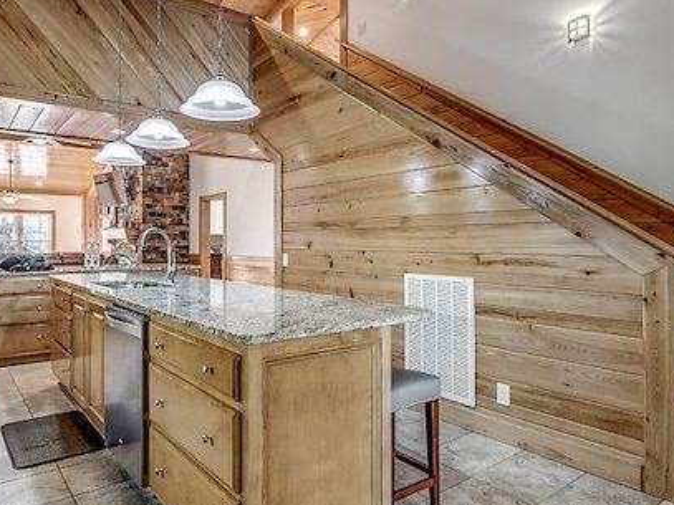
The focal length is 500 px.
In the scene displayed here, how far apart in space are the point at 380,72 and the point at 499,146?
1.70m

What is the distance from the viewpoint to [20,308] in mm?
4736

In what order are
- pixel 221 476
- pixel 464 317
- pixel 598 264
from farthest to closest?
pixel 464 317, pixel 598 264, pixel 221 476

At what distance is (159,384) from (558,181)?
11.4 ft

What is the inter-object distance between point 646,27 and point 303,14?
5.35 meters

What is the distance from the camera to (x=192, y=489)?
1.84 m

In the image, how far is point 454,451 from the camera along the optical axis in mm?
3031

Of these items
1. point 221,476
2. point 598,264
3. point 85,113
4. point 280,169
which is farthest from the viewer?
point 280,169

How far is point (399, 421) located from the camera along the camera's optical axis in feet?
11.6

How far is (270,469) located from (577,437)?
199cm

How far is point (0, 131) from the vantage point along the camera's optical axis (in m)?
4.58

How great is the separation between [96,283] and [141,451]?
1397 millimetres

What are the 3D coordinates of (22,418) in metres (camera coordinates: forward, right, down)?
(3.35, -2.19, 1.15)

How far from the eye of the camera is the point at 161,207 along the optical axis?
329 inches

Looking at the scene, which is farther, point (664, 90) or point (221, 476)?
point (664, 90)

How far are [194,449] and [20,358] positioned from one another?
3952 mm

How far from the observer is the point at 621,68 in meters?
3.92

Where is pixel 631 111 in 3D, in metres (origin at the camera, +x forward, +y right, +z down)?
(3.89, 2.20, -1.06)

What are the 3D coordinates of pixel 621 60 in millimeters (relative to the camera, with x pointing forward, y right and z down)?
(3909, 2146, -1466)

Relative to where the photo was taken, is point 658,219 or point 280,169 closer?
point 658,219

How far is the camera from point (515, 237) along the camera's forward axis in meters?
3.10

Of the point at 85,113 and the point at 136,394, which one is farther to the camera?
the point at 85,113

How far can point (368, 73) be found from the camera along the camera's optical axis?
5592mm
